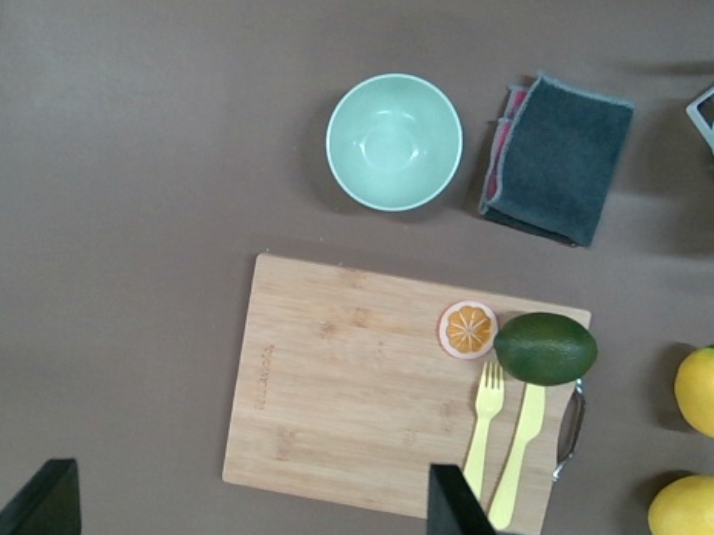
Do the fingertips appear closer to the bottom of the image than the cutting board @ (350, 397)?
yes
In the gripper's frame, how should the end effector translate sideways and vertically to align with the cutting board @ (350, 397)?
right 7 cm; down 12 cm
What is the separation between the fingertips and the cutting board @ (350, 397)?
approximately 43 cm
